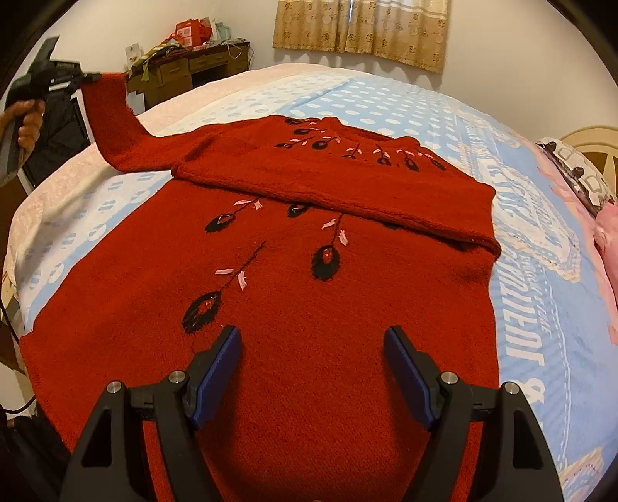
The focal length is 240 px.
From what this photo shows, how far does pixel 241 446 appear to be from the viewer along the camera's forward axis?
85 mm

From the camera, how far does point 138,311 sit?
129 mm

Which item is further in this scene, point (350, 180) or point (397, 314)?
point (350, 180)

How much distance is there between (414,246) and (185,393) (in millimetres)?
176

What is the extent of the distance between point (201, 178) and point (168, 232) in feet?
0.278

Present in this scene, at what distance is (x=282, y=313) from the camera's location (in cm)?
13.8

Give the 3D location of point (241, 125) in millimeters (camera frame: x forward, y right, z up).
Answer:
(351, -123, 247)

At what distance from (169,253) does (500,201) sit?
432 mm

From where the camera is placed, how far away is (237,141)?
0.906 ft

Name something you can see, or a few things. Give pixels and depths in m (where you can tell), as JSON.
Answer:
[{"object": "red sweater", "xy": [309, 309], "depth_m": 0.140}, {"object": "cluttered wooden desk", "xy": [181, 65]}, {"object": "sleeve", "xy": [112, 123]}, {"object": "tan curtain", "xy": [363, 30]}]

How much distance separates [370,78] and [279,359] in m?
1.087

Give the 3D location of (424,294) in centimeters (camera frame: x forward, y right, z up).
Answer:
(14.7, 7.6, -1.9)

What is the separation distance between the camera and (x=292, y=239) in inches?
7.03

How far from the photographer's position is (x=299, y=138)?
317 millimetres

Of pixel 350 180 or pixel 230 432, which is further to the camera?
pixel 350 180

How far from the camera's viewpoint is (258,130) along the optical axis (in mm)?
329

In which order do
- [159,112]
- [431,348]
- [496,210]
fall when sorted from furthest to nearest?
[159,112] → [496,210] → [431,348]

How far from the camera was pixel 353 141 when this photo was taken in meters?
0.316
